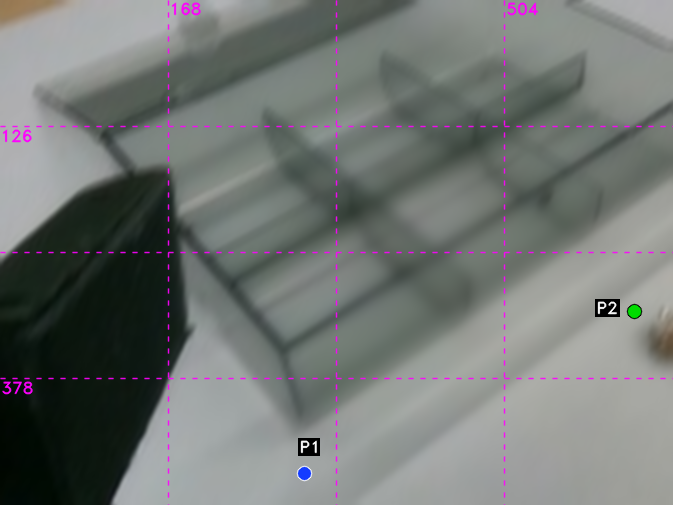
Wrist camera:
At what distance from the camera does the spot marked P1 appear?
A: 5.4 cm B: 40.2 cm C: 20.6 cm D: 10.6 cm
C
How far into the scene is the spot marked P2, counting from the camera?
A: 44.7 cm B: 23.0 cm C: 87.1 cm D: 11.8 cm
B
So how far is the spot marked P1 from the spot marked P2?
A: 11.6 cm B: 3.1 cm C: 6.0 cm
A
